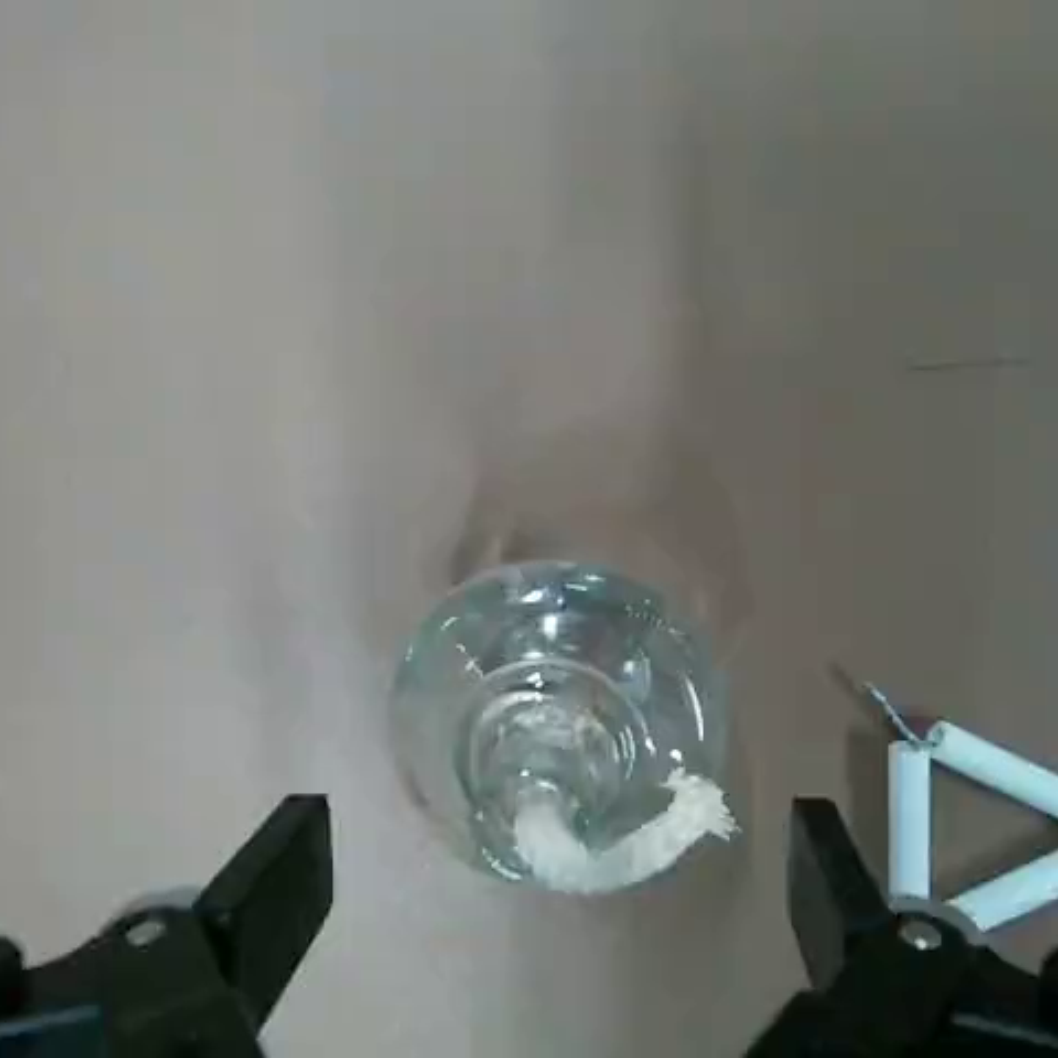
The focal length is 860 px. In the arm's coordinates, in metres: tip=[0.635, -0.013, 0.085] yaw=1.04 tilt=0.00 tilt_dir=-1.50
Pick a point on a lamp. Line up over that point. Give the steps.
Lamp: at (554, 719)
Where the gripper would land: (566, 809)
Gap right in the image ≈ -0.006 m
Gap up in the image ≈ 0.002 m
Image right, in the arm's axes = (cos(yaw), sin(yaw)) = (cos(1.04), sin(1.04)) = (0.506, 0.862)
Image up, in the arm's axes = (-sin(yaw), cos(yaw)) = (-0.862, 0.506)
Move = gap right · image right + gap up · image up = -0.006 · (0.506, 0.862) + 0.002 · (-0.862, 0.506) = (-0.005, -0.004) m
Target = tip + move = (0.635, -0.013) + (-0.005, -0.004) = (0.630, -0.017) m
Distance to move = √((-0.005)² + (-0.004)²) = 0.006 m
Lined up before the move (within 0.02 m)? 0.006 < 0.02, so yes
